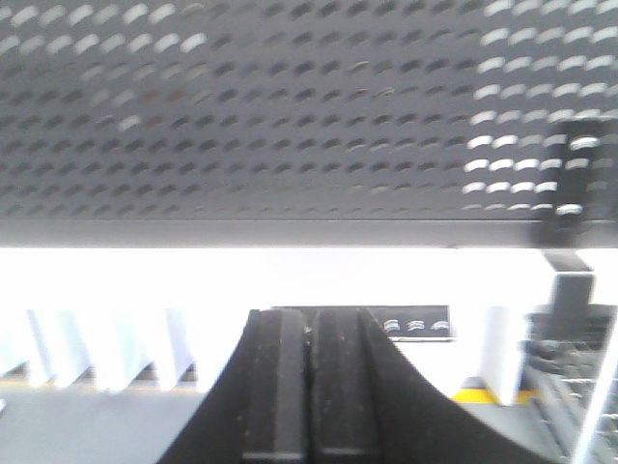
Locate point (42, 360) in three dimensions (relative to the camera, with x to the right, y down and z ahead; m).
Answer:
(-0.704, 0.384, 1.289)

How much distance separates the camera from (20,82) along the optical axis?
0.991ft

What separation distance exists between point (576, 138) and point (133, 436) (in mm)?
1216

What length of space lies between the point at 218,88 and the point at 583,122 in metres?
0.226

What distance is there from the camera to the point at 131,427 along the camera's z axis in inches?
47.56

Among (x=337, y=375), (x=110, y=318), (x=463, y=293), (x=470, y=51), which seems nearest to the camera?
(x=337, y=375)

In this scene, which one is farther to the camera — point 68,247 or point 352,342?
point 68,247

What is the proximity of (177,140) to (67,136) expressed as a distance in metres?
0.072

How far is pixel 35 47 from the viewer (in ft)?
0.960

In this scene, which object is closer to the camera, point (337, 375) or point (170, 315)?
point (337, 375)

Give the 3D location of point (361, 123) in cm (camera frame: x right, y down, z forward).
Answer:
(3.5, -5.9, 30.6)

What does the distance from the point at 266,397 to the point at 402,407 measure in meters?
0.021

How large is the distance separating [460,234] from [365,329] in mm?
258

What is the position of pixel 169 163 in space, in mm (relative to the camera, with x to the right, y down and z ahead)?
(-93, -35, 324)

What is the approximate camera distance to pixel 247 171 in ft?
1.063

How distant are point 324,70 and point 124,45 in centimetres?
12.2

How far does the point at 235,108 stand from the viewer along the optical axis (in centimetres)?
30.5

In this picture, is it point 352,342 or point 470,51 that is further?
point 470,51

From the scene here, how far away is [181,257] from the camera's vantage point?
0.346 meters

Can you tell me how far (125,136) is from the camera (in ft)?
1.036

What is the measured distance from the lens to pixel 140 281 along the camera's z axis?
0.330 metres

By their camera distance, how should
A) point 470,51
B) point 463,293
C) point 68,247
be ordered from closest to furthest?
point 470,51 → point 463,293 → point 68,247

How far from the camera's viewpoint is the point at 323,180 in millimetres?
325
